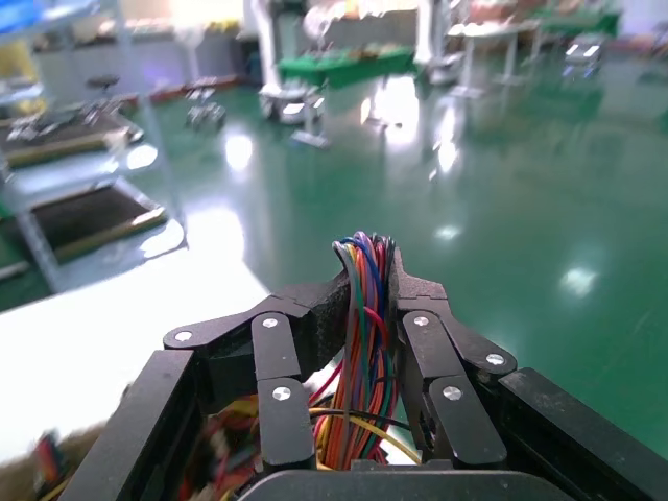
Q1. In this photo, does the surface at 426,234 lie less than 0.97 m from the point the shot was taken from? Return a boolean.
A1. False

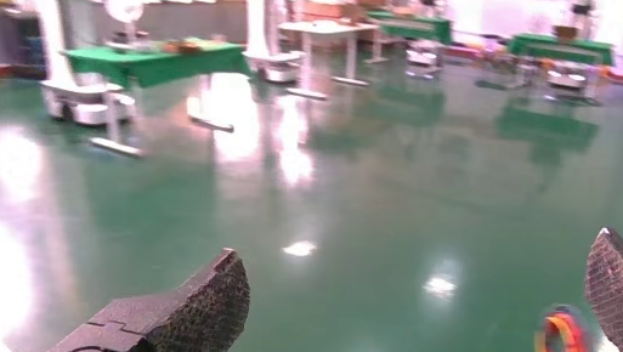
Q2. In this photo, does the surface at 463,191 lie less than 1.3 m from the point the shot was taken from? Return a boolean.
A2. False

